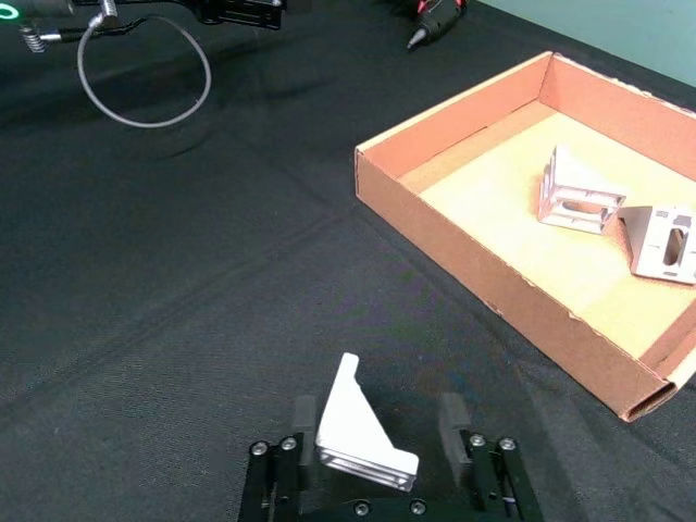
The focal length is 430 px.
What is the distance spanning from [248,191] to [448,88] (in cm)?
20.9

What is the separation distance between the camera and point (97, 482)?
18.4cm

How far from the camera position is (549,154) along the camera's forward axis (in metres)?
0.317

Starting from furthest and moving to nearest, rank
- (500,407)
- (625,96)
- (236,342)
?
(625,96), (236,342), (500,407)

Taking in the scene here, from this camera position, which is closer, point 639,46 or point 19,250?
point 19,250

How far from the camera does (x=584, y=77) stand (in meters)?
0.325

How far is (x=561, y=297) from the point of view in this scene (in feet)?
0.781

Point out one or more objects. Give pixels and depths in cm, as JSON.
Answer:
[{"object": "angle iron", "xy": [359, 430], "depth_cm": 16.2}]

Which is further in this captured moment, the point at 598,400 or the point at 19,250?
the point at 19,250

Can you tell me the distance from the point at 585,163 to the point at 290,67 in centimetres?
26.9

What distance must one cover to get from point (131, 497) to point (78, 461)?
32mm

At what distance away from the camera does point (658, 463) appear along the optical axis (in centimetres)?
18.7

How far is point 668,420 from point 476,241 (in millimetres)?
121

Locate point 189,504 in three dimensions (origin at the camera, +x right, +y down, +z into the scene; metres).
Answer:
(-0.066, 0.102, 0.179)

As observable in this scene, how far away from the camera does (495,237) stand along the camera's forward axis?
266 mm

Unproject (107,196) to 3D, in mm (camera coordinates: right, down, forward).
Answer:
(-167, -46, 296)

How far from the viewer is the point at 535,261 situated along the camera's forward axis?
0.254 meters

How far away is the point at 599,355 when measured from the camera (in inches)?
7.44
